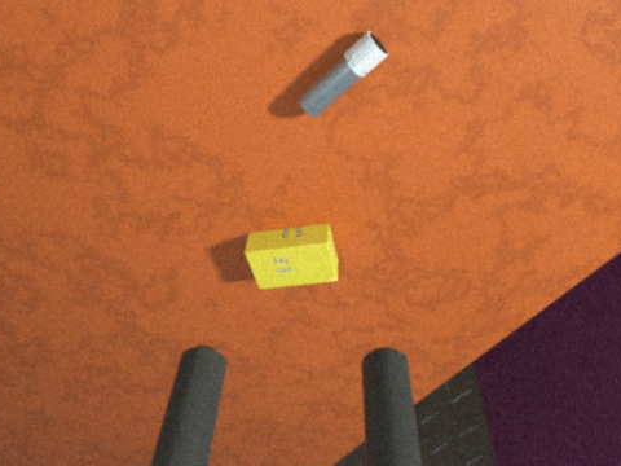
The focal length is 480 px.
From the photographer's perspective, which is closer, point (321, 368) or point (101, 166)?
point (101, 166)

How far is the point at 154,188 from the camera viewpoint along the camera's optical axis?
445 millimetres

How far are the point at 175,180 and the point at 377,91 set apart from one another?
0.195 meters

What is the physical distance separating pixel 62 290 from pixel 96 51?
0.974 feet

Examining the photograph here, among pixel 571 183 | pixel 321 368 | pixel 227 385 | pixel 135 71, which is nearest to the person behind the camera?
pixel 135 71

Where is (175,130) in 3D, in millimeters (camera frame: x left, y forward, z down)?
(112, 404, -85)

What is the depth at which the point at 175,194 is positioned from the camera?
17.66 inches

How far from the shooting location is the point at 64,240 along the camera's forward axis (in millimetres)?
496

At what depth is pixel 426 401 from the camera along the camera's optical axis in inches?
91.92

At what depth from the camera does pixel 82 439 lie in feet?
2.596

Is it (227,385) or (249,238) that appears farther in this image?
(227,385)

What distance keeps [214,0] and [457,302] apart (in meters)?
0.374

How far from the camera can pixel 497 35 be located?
33.8 cm

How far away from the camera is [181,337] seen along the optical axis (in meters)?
0.592

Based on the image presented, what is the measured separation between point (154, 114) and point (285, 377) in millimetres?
385

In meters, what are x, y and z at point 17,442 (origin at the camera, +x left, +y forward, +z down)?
(0.486, 0.812, 0.347)

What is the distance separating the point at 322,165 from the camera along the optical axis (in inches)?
16.42

